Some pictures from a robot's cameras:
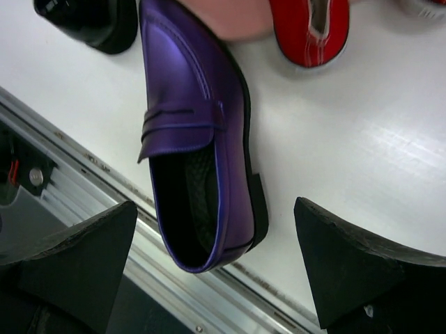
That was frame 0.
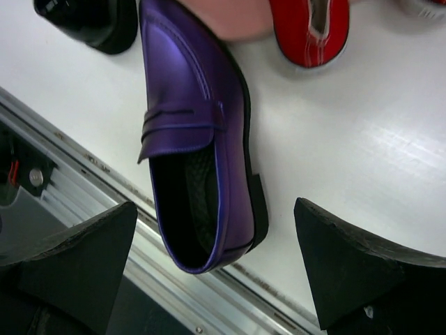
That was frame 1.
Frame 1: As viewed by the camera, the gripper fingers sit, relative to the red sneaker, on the left.
